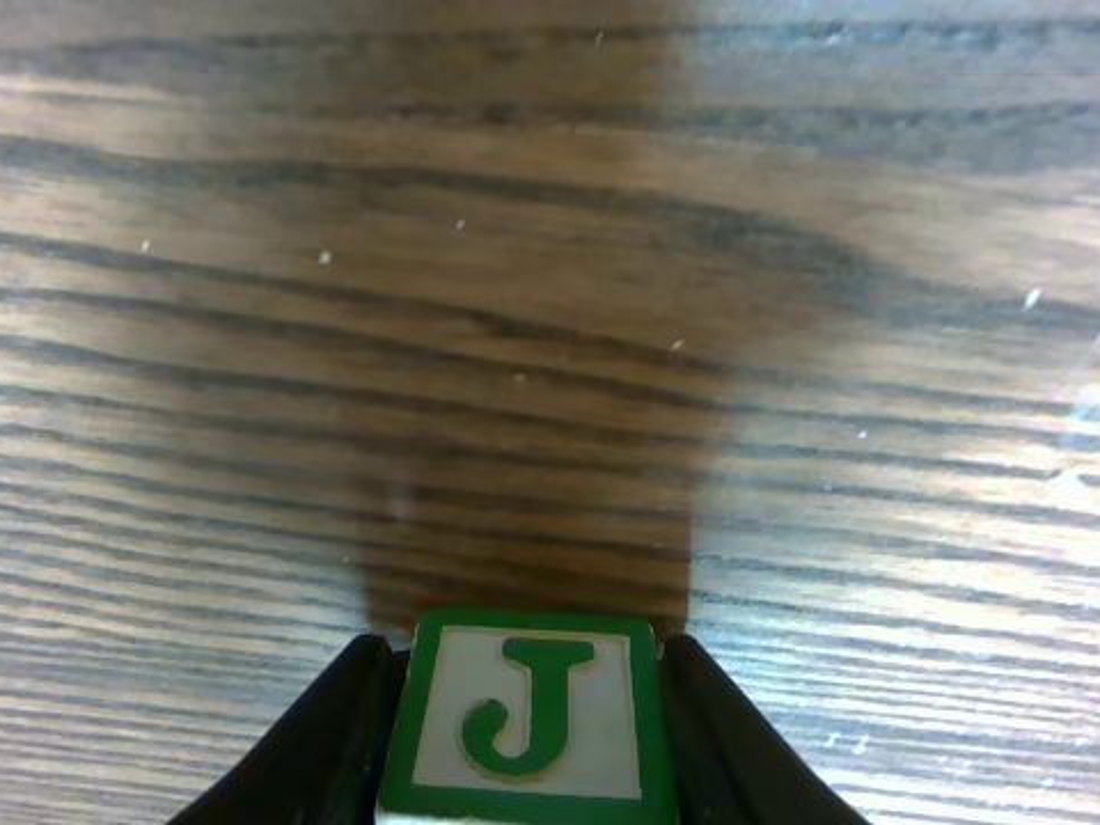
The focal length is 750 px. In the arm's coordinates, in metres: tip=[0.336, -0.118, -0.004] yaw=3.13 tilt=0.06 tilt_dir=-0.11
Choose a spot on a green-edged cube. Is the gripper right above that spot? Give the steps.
Green-edged cube: at (530, 745)
Going straight down, the gripper lands at: (500, 648)
Offset right in the image ≈ 0.005 m
Offset up in the image ≈ 0.006 m, ignoring height (the point only appears below the landing spot because of the viewpoint)
Image right, in the arm's axes = (cos(yaw), sin(yaw)) = (cos(3.13), sin(3.13)) = (-1.000, 0.012)
Image up, in the arm's axes = (-sin(yaw), cos(yaw)) = (-0.012, -1.000)
Move = offset right × image right + offset up × image up = 0.005 × (-1.000, 0.012) + 0.006 × (-0.012, -1.000) = (-0.005, -0.006) m
New position = tip + move = (0.336, -0.118) + (-0.005, -0.006) = (0.331, -0.124) m
Length of the move = √((-0.005)² + (-0.006)²) = 0.008 m
Lined up (within 0.02 m)? 0.008 < 0.02, so yes
